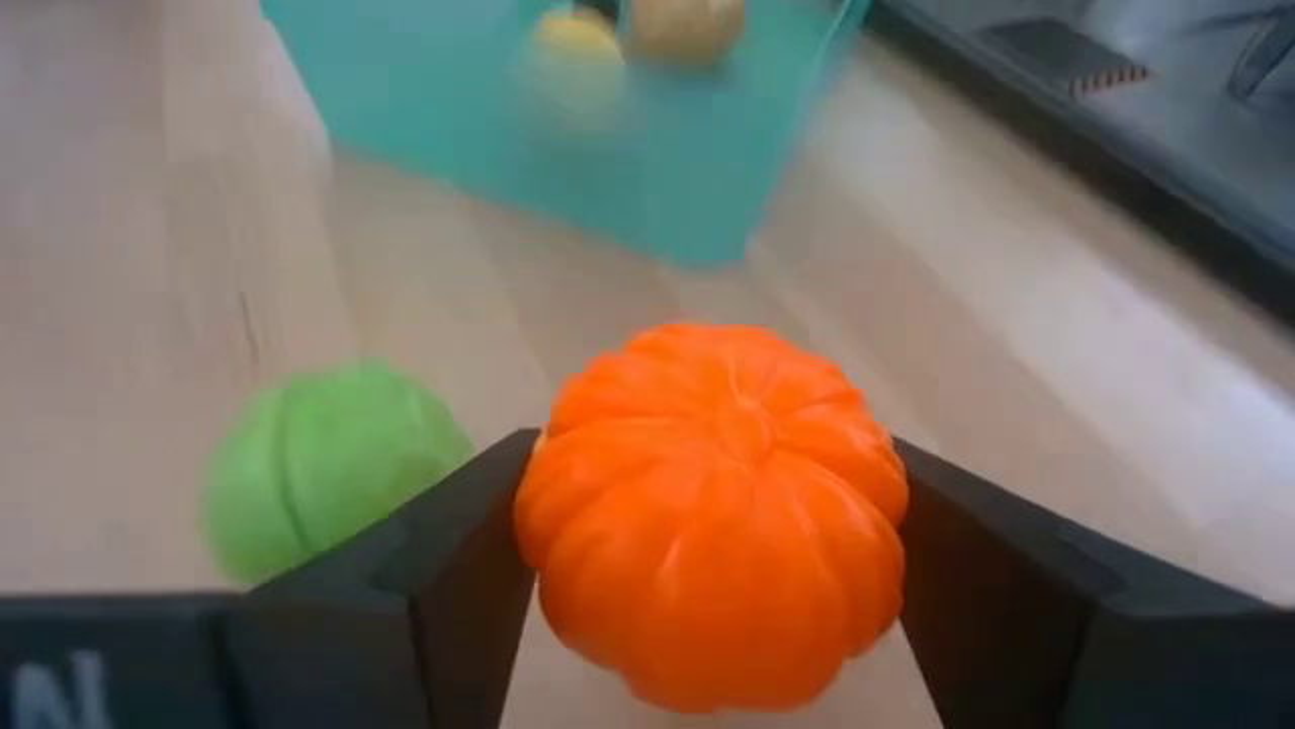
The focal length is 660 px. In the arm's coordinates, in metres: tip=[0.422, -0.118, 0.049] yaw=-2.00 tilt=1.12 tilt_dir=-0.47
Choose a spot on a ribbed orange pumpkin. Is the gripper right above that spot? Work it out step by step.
Ribbed orange pumpkin: at (709, 513)
Going straight down, the gripper lands at: (709, 469)
Offset right in the image ≈ -0.005 m
Offset up in the image ≈ -0.022 m
Image right, in the arm's axes = (cos(yaw), sin(yaw)) = (cos(-2.00), sin(-2.00)) = (-0.416, -0.909)
Image up, in the arm's axes = (-sin(yaw), cos(yaw)) = (0.909, -0.416)
Move = offset right × image right + offset up × image up = -0.005 × (-0.416, -0.909) + (-0.022) × (0.909, -0.416) = (-0.018, 0.014) m
Target = tip + move = (0.422, -0.118) + (-0.018, 0.014) = (0.404, -0.104) m
Length of the move = √((-0.018)² + 0.014²) = 0.023 m
Lined up (within 0.02 m)? 0.023 ≥ 0.02, so no
